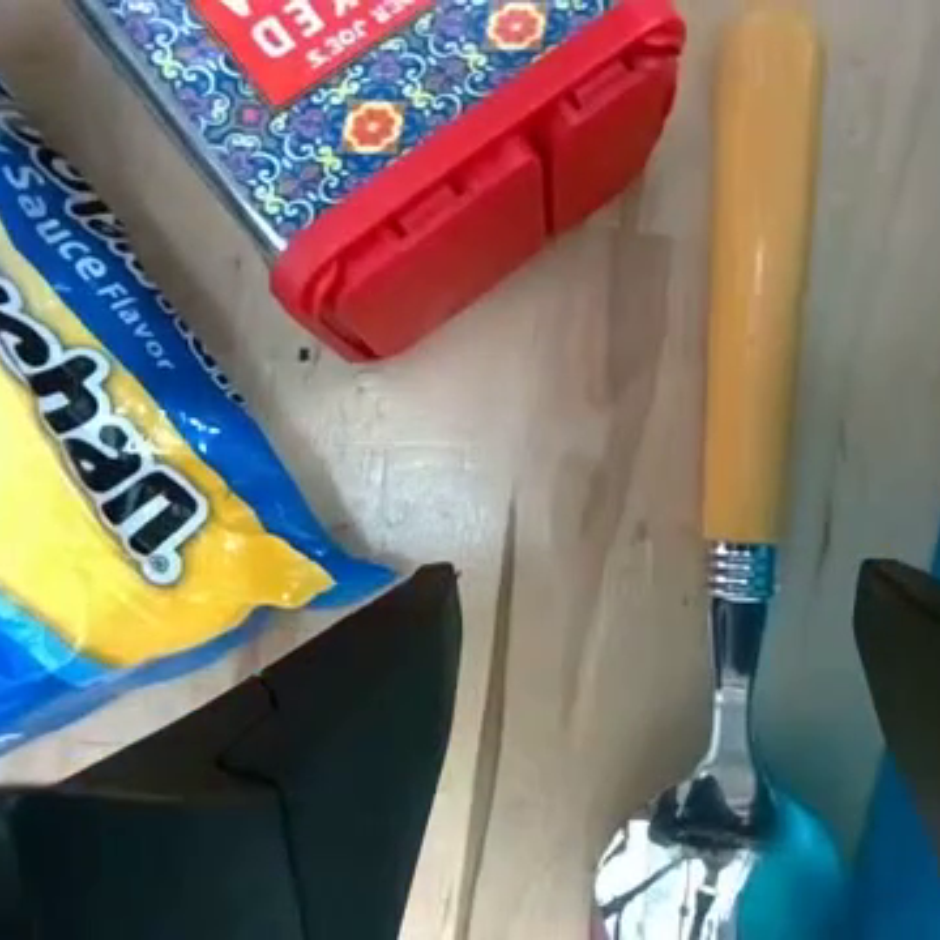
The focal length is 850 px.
how much further does the gripper need to advance to be level with the yellow handle at 748,314
Report lengths in mm. Answer in a sentence.
=> That'd be 53 mm.
How much lateral travel brings the tool tip in line with the yellow handle at 748,314 (mm)? Tell me briefly.
=> Approximately 16 mm to the right.
In the gripper's own frame, what's the up/down move from the current aim to the yellow handle at 748,314 (mm)? Tell me briefly.
=> A correction of 28 mm up.
